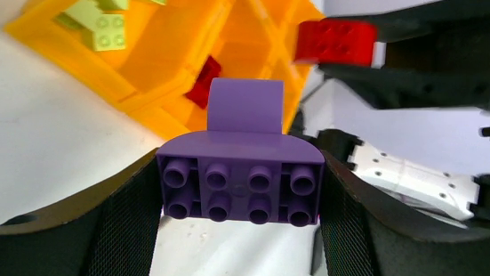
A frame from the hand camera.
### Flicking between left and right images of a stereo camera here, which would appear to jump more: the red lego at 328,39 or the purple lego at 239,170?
the purple lego

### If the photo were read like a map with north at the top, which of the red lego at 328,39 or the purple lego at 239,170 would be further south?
the purple lego

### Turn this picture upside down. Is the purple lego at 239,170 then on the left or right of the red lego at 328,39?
right

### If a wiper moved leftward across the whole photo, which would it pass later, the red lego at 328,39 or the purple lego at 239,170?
the purple lego

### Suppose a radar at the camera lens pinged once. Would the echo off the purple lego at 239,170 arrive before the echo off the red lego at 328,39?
yes

